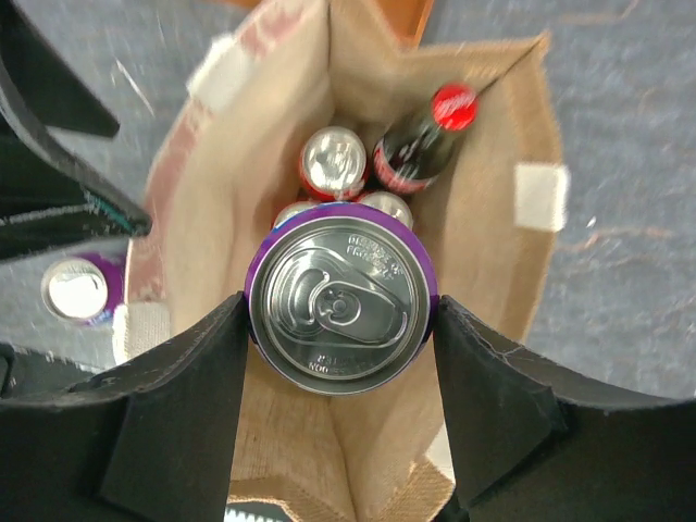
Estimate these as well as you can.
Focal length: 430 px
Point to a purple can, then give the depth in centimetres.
342,303, 13.6 cm

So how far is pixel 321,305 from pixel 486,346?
approx. 5.6 cm

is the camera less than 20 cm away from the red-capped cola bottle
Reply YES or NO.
NO

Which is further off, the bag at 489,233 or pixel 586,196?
pixel 586,196

